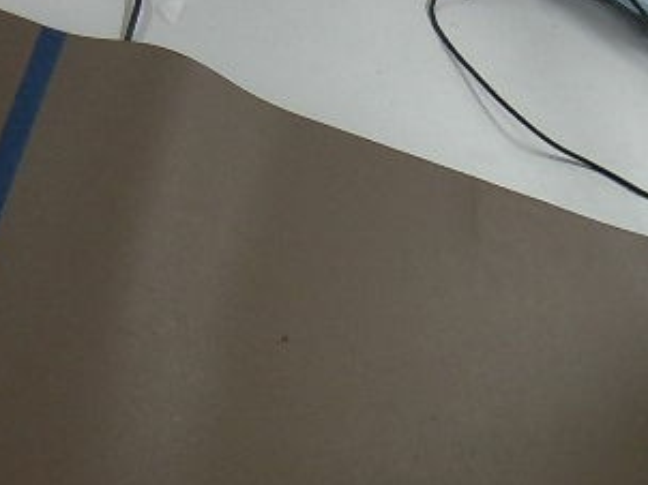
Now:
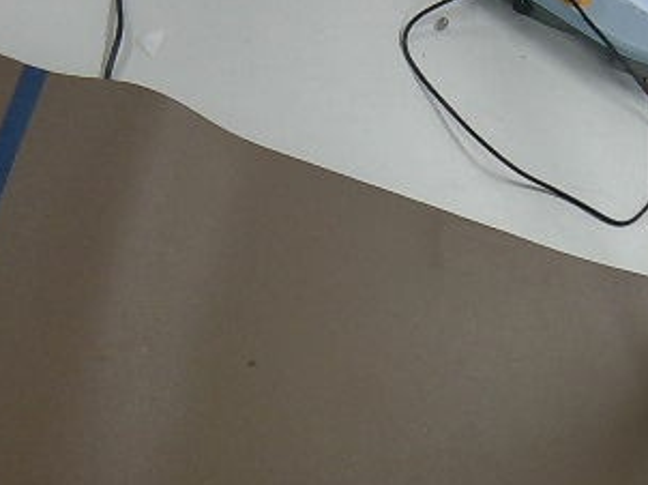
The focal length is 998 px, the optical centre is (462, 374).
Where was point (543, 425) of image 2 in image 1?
[588, 404]
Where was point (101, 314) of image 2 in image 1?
[127, 286]
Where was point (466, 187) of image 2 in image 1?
[498, 160]
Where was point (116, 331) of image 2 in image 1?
[143, 305]
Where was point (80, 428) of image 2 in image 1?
[106, 406]
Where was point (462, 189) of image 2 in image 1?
[493, 162]
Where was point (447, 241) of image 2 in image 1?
[485, 211]
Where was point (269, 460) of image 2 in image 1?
[304, 440]
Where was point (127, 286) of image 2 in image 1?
[153, 257]
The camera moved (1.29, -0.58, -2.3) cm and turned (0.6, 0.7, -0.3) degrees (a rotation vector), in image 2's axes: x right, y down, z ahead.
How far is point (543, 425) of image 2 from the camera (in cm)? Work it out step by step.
Match in image 1: (588, 404)
Lens distortion: small
Without the rotation = (588, 404) rotated by (-0.6, -0.7, 0.3) degrees = (575, 415)
Parallax in x = 575 − 543 = 32 px
Pixels from centre = 575 − 462 = 113 px
Depth = (focal length × move right − pixels from centre × move ahead) ÷ parallax = (998 × 1.29 − 113 × (-2.3)) ÷ 32 = (1287.42 − (-259.9)) ÷ 32 = 1547.32 ÷ 32 = 48.4 cm
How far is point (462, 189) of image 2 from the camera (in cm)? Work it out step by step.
Match in image 1: (493, 162)
Lens distortion: small
Without the rotation = (493, 162) rotated by (-0.6, -0.7, 0.3) degrees = (482, 173)
Parallax in x = 482 − 462 = 20 px
Pixels from centre = 482 − 462 = 20 px
Depth = (focal length × move right − pixels from centre × move ahead) ÷ parallax = (998 × 1.29 − 20 × (-2.3)) ÷ 20 = (1287.42 − (-46)) ÷ 20 = 1333.42 ÷ 20 = 66.7 cm
